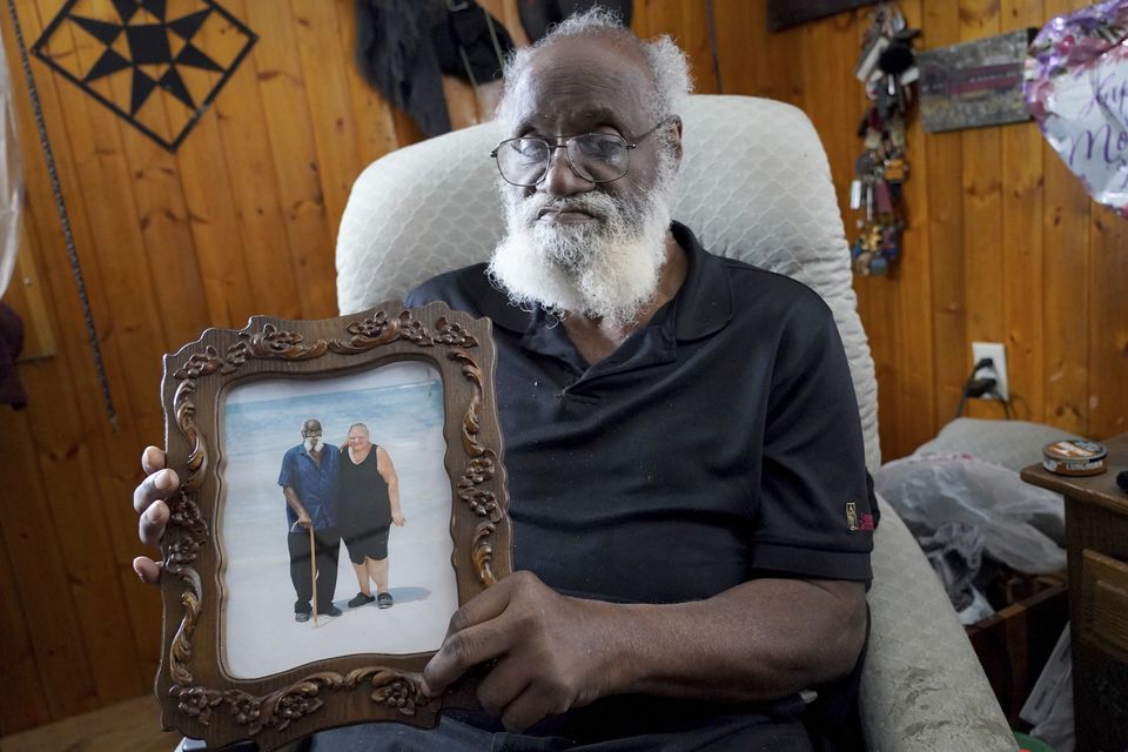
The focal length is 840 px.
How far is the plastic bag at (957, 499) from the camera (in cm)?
159.7
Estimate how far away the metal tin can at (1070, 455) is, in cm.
120.5
